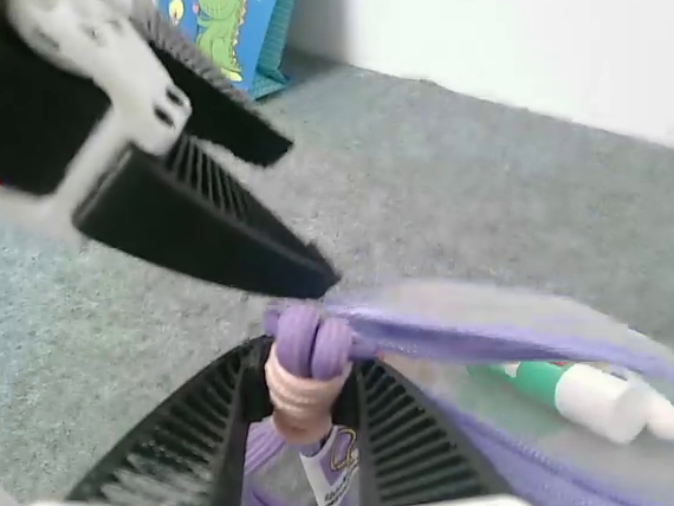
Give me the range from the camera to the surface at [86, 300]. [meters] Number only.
0.366
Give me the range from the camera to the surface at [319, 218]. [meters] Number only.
0.413
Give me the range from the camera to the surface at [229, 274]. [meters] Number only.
0.123
